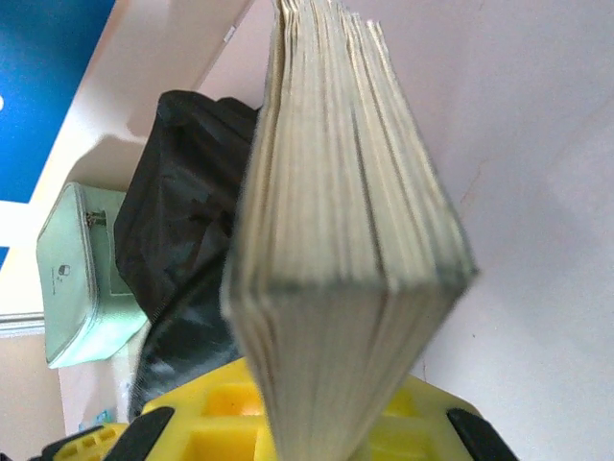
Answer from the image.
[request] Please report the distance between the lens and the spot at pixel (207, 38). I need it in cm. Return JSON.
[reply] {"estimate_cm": 54.0}
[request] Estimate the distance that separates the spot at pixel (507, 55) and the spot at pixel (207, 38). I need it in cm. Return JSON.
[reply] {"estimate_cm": 42.1}
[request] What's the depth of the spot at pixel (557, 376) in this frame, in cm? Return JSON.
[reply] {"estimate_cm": 23.3}
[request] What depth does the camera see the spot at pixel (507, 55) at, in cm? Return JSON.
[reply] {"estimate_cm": 27.2}
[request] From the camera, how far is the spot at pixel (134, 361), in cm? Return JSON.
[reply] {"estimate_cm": 60.2}
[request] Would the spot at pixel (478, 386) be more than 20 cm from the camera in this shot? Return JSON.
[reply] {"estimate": true}
